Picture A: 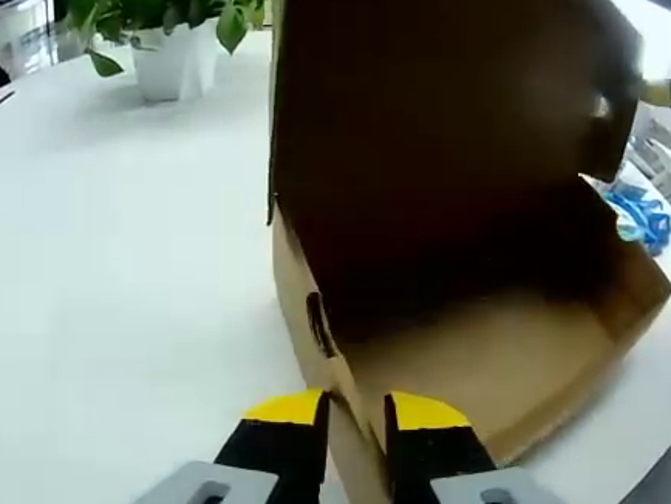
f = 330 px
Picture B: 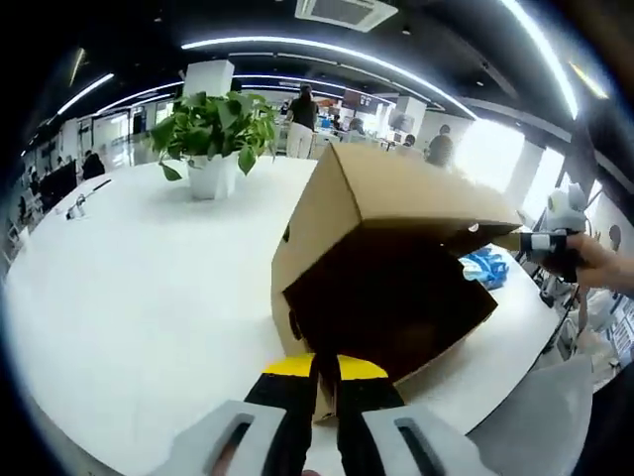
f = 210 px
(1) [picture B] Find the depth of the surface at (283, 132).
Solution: 2.465 metres
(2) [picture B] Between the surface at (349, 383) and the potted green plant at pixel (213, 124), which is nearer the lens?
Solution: The surface at (349, 383)
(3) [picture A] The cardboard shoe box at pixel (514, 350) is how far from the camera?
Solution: 0.195 metres
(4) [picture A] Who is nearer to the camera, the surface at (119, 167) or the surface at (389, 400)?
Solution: The surface at (389, 400)
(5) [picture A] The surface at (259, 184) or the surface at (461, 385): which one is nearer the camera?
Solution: The surface at (461, 385)
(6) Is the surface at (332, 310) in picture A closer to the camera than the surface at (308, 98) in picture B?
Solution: Yes
